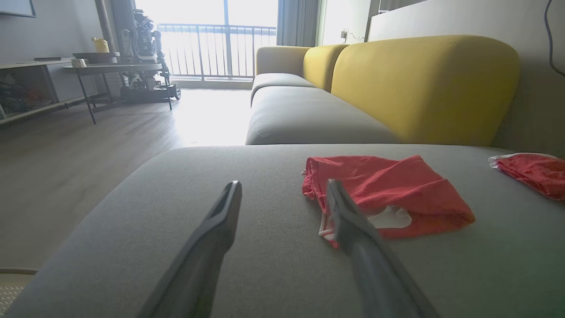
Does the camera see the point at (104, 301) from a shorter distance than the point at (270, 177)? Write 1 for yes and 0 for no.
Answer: 1
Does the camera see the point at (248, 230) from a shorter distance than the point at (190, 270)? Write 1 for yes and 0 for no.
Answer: 0
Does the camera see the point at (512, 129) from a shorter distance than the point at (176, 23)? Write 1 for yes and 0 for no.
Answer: 1
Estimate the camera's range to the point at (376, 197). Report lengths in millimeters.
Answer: 280 mm
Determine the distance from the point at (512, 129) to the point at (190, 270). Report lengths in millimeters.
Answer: 1067 mm
